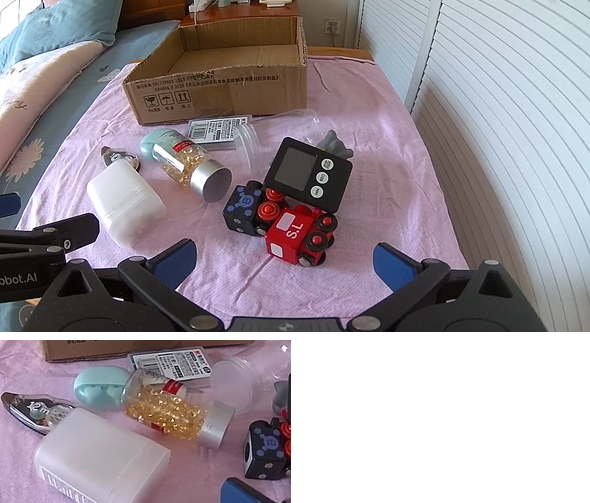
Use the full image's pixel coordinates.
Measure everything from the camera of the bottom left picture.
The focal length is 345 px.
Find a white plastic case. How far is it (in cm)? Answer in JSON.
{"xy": [100, 472], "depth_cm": 22.7}
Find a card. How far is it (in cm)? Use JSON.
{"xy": [171, 364], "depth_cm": 35.4}
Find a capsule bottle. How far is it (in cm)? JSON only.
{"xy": [173, 412], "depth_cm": 27.2}
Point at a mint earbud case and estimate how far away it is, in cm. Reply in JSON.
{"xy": [100, 389], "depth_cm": 31.7}
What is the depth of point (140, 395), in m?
0.284
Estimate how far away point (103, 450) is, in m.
0.240
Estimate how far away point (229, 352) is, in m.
0.384
